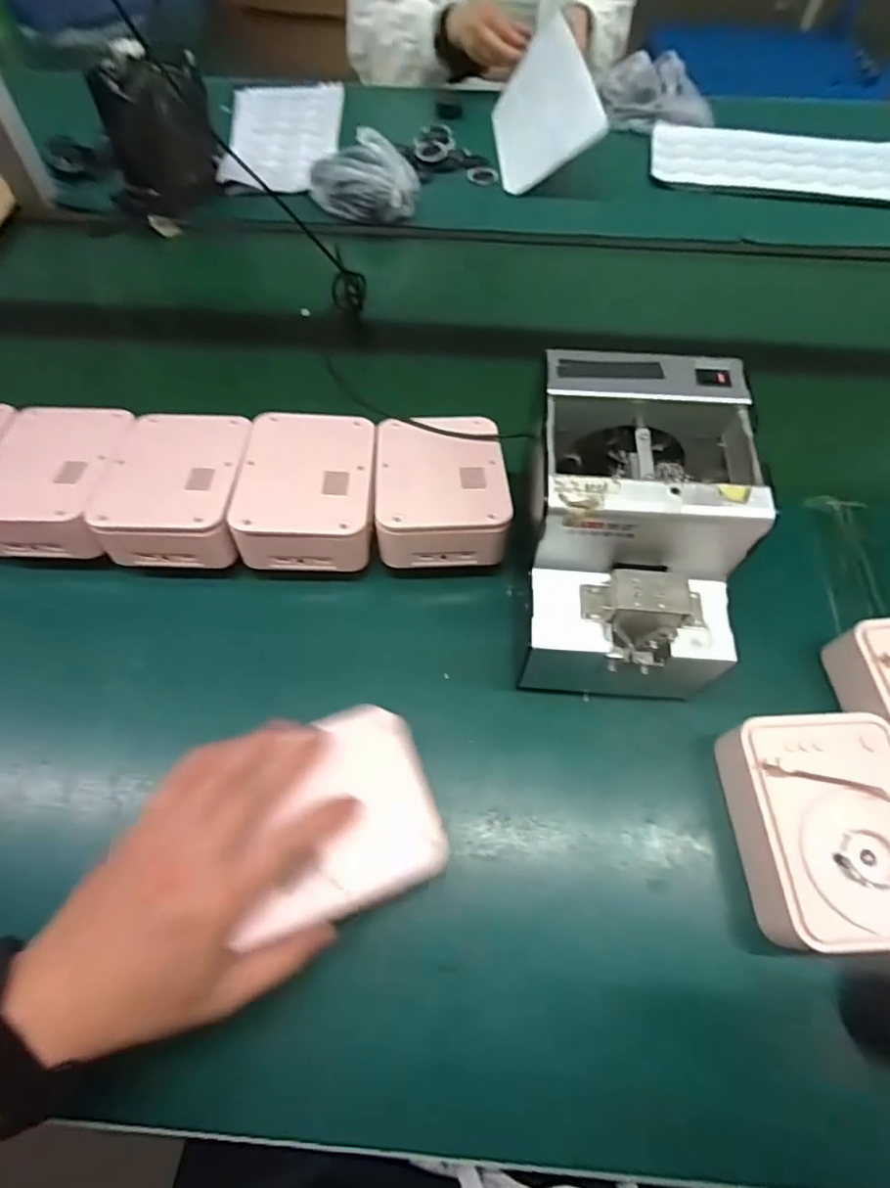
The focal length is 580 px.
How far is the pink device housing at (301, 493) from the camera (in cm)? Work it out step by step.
Opposite edges: (302, 414), (302, 572)
True size: about 12.4 cm
Size in pixels = 572 - 414 = 158 px
Distance from the camera = focal length * true size / size in pixels = 580 * 12.4 / 158 = 45.5 cm
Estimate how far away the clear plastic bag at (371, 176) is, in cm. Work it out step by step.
Opposite edges: (310, 181), (420, 181)
True size: about 13.2 cm
Size in pixels = 420 - 310 = 110 px
Distance from the camera = focal length * true size / size in pixels = 580 * 13.2 / 110 = 69.6 cm
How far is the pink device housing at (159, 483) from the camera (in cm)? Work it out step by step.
Opposite edges: (89, 503), (229, 502)
True size: about 11.1 cm
Size in pixels = sqrt((229 - 89)^2 + (503 - 502)^2) = 140 px
Distance from the camera = focal length * true size / size in pixels = 580 * 11.1 / 140 = 46.0 cm
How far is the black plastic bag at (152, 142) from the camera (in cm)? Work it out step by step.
Opposite edges: (120, 43), (182, 215)
True size: about 21.6 cm
Size in pixels = sqrt((182 - 120)^2 + (215 - 43)^2) = 183 px
Distance from the camera = focal length * true size / size in pixels = 580 * 21.6 / 183 = 68.5 cm
